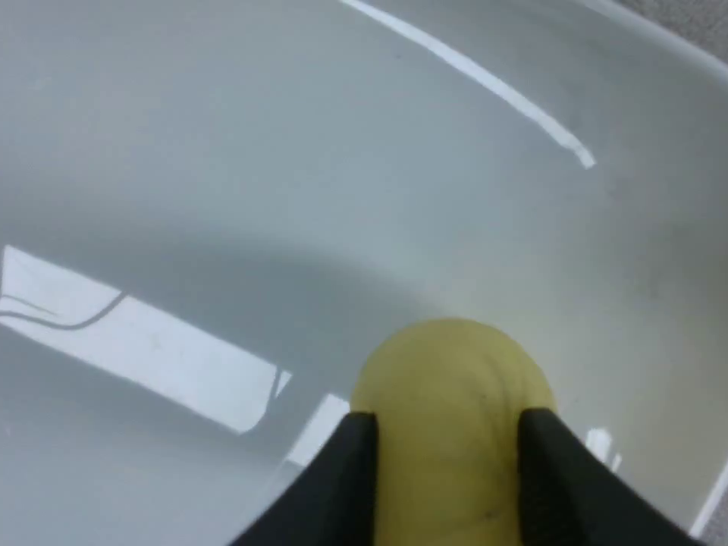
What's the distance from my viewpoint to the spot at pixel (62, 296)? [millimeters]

191

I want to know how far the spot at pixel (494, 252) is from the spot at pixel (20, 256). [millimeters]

126

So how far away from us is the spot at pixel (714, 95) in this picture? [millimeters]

141

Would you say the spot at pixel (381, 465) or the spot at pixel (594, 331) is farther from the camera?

spot at pixel (594, 331)

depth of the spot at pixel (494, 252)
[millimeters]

155

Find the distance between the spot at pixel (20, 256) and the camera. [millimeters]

192

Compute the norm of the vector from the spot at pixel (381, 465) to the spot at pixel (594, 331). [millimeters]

67

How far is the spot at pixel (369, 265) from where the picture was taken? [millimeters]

164

